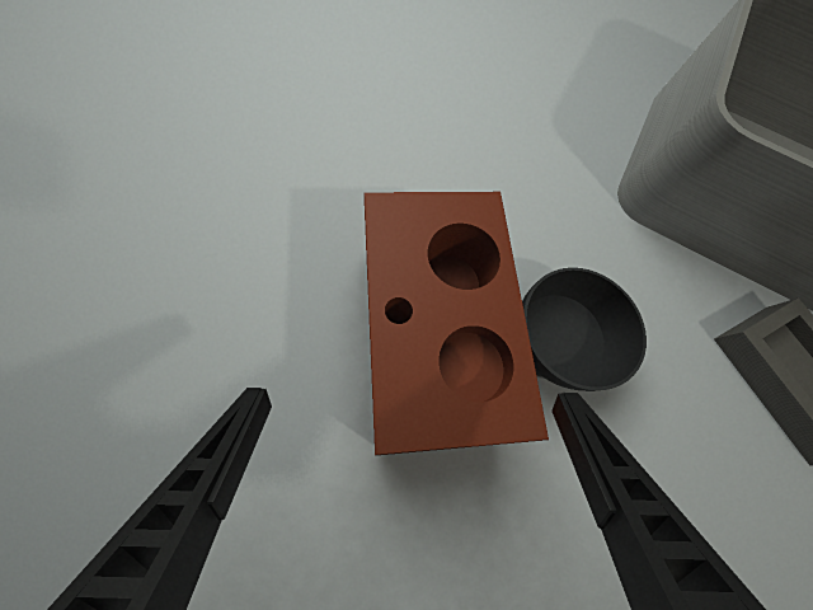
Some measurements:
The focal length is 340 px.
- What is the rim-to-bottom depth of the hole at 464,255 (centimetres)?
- Roughly 3.5 cm
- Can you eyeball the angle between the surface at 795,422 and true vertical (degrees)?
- Roughly 0 degrees
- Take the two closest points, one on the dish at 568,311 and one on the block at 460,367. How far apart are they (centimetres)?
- Roughly 1.4 cm
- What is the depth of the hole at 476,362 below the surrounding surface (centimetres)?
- Roughly 1.2 cm
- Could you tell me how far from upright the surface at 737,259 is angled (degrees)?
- Roughly 0 degrees
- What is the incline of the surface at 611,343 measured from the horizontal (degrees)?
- Roughly 66 degrees
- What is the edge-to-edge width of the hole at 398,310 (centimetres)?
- Roughly 1.2 cm
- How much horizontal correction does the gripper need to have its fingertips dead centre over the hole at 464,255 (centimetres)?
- Roughly 7.2 cm
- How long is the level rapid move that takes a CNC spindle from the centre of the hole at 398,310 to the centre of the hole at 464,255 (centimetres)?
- Roughly 4.1 cm
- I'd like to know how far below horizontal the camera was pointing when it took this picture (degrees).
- Roughly 70 degrees
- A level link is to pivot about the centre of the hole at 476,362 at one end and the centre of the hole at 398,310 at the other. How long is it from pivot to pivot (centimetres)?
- Roughly 4.0 cm
